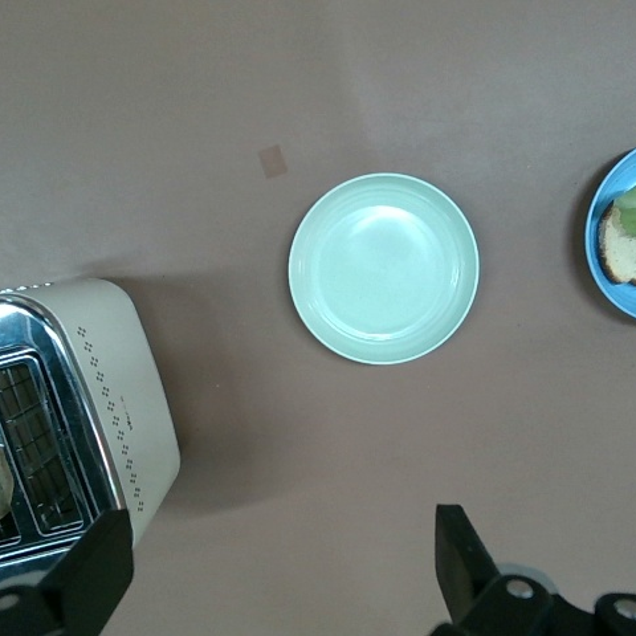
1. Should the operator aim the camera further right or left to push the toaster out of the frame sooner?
Right.
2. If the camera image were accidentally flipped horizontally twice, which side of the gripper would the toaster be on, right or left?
Left.
